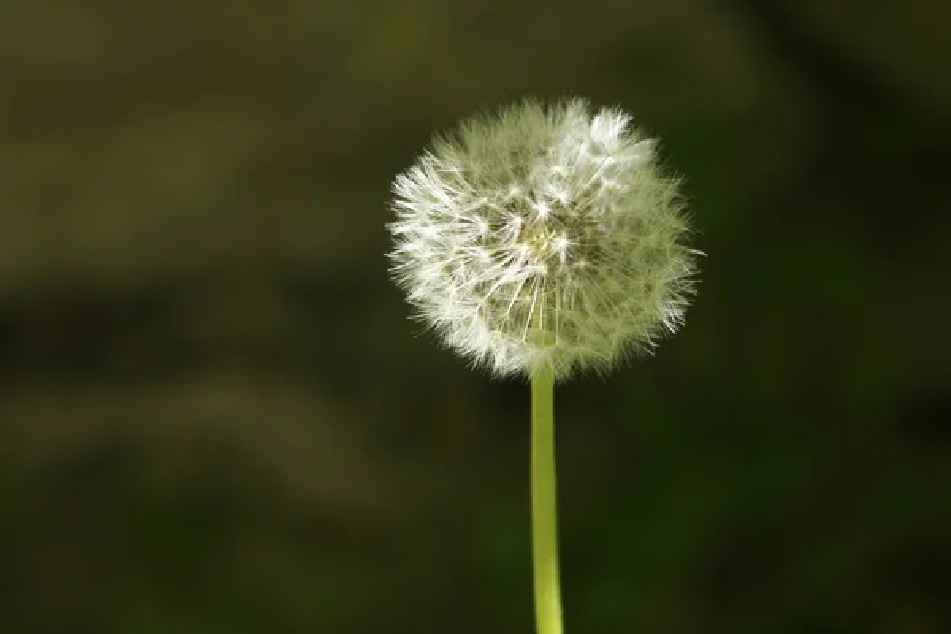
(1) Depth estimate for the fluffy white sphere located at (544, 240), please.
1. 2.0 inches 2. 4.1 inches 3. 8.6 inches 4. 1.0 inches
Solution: 3
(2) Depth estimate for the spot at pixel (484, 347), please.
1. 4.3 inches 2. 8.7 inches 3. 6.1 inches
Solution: 2
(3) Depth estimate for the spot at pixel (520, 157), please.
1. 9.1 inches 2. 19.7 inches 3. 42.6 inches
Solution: 1
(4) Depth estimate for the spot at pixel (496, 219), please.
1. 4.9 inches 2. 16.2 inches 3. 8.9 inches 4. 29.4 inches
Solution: 3
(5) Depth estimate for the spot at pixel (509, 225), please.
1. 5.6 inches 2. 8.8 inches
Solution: 2
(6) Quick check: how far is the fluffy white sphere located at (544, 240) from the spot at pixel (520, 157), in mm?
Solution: 18 millimetres
